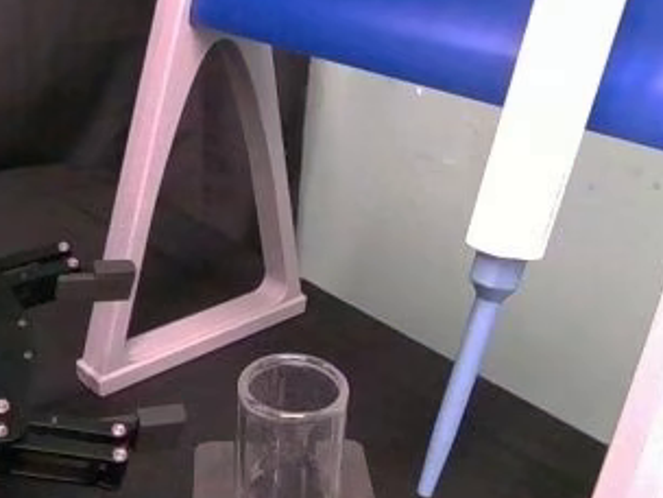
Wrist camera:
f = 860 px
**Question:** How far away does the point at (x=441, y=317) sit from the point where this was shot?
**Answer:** about 97.2 centimetres

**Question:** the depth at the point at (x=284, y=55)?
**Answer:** about 91.5 centimetres

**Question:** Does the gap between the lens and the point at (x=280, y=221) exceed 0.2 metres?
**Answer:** yes

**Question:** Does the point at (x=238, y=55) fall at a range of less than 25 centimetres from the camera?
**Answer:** no

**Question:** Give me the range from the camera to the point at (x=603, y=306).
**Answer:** about 83.2 centimetres

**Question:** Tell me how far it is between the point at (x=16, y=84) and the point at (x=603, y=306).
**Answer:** about 57.3 centimetres

